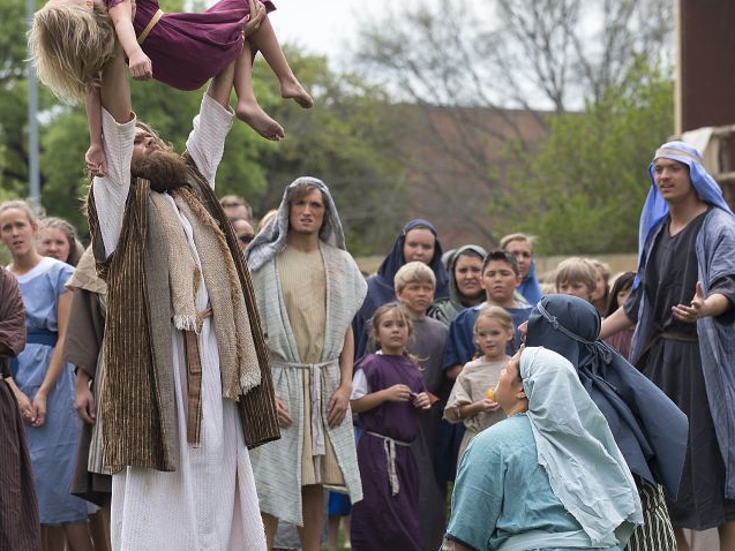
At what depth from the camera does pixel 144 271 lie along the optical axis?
1102cm

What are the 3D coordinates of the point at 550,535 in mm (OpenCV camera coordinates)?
(677, 961, 10692)

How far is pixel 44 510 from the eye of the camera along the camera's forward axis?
56.0ft

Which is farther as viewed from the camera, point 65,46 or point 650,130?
point 650,130

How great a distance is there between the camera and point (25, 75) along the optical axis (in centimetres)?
7705

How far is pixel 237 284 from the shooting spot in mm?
11412

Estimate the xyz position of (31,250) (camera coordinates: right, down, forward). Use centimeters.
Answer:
(-206, -15, 1773)

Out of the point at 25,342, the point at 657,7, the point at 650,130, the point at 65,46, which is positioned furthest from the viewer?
the point at 657,7

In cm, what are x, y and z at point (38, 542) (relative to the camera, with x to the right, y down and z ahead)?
(-176, 143, 1544)

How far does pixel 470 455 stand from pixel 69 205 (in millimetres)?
65202

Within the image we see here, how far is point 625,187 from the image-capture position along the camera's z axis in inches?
2398

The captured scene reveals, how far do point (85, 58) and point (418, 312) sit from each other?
29.4 ft

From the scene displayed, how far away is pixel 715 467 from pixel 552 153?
46.4 m

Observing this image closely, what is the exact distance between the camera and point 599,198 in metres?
61.3

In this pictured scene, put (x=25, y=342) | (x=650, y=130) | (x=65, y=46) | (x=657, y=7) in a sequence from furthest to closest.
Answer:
(x=657, y=7), (x=650, y=130), (x=25, y=342), (x=65, y=46)

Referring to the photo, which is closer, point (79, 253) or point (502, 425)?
point (502, 425)

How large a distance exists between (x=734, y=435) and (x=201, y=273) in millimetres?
4861

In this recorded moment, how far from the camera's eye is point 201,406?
10.9m

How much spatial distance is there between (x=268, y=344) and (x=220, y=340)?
5793mm

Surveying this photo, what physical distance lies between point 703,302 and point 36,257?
16.2ft

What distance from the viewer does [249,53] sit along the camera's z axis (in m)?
11.1

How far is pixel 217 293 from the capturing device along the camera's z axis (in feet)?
36.8

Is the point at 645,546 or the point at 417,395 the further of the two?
the point at 417,395
